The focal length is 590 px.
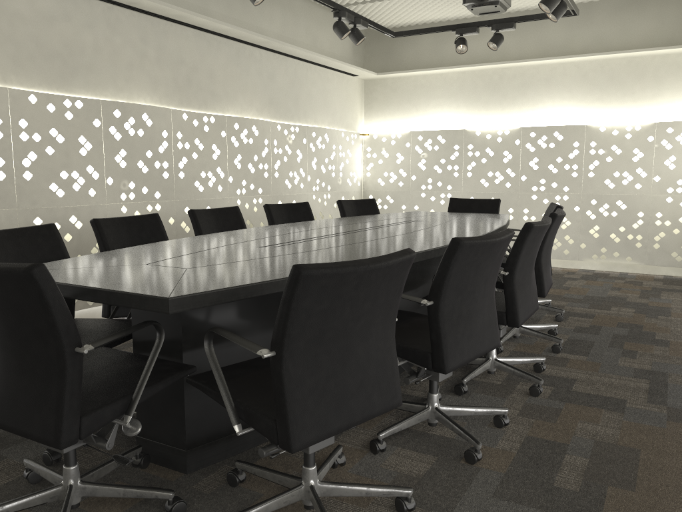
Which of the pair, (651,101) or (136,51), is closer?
(136,51)

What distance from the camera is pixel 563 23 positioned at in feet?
18.8

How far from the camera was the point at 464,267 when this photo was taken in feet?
6.24

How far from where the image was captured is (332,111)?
6259 mm

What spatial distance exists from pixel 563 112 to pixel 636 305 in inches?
92.6

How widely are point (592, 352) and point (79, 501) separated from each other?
2585 millimetres

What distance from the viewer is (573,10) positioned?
13.7ft

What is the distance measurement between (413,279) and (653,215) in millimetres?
3615

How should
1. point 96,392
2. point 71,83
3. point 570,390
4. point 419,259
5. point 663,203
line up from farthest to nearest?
point 663,203, point 71,83, point 570,390, point 419,259, point 96,392

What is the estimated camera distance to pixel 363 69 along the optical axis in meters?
6.24

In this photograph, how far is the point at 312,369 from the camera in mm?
1405

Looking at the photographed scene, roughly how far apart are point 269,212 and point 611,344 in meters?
2.19

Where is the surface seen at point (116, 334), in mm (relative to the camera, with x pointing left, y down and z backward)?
(558, 194, -1466)

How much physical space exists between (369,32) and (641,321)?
4469 millimetres

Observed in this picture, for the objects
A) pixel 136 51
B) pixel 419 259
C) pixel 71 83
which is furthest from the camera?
pixel 136 51

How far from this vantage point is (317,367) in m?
1.41

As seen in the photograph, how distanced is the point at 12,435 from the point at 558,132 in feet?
17.1

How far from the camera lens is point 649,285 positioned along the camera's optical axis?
5090 millimetres

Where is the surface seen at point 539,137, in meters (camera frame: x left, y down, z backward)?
(-1.96, -1.17, -5.83)

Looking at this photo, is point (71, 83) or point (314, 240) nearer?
point (314, 240)

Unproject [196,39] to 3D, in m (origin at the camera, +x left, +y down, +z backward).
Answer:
(1.09, -1.63, -4.46)

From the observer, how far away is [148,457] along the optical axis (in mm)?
1932
